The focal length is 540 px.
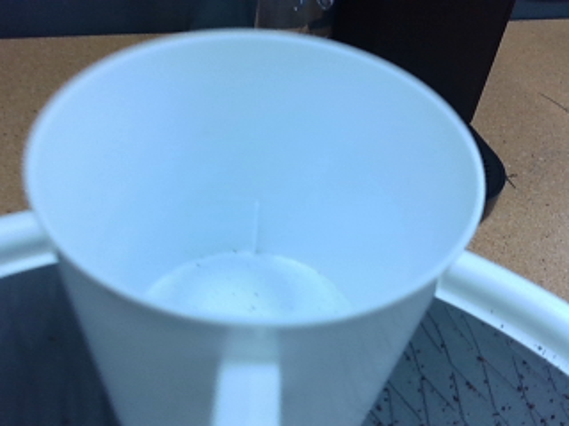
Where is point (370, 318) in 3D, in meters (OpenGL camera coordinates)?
(0.010, -0.013, -0.067)

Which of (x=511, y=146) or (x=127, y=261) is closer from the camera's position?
(x=127, y=261)

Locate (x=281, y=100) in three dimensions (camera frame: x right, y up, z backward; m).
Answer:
(-0.003, 0.025, -0.122)

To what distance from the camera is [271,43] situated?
11.4 cm

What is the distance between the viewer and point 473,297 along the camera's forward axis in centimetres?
16.8

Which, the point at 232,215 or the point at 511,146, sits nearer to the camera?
the point at 232,215

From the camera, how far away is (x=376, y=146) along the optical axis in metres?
0.12

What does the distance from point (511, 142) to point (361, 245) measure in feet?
1.58

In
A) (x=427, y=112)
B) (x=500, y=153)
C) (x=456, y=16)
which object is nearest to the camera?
(x=427, y=112)

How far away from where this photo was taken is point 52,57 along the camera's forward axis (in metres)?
0.60

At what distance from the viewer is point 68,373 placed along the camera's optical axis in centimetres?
14.2

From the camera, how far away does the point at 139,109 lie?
108mm

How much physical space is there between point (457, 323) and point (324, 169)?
0.07 metres

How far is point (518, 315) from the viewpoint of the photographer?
0.536 feet

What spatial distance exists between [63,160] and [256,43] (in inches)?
1.82

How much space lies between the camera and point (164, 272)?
5.79 inches

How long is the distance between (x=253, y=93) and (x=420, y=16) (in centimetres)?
35.6

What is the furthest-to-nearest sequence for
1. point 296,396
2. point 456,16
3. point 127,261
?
point 456,16, point 127,261, point 296,396

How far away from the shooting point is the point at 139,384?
8.6 cm

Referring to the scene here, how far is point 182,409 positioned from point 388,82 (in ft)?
0.23

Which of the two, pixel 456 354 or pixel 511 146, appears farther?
pixel 511 146

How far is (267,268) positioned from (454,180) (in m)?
0.07

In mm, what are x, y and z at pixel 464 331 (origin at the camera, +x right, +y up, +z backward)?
(51, -35, -162)
